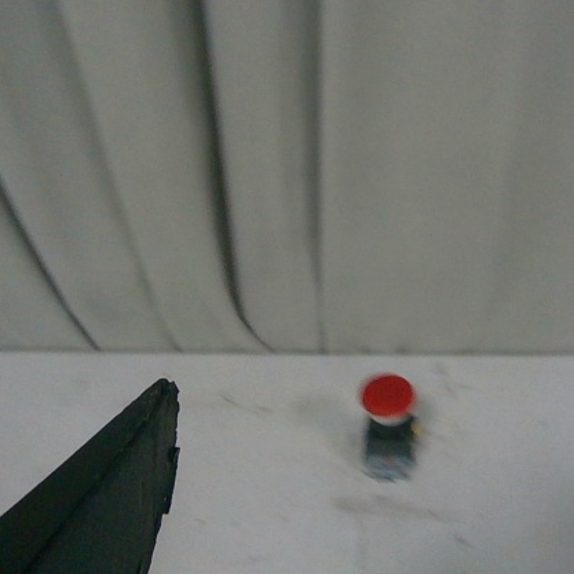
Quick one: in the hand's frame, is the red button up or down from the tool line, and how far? 19.7 cm down
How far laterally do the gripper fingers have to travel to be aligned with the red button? 2.7 cm to the right
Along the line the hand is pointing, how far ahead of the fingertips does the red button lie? 19.8 cm
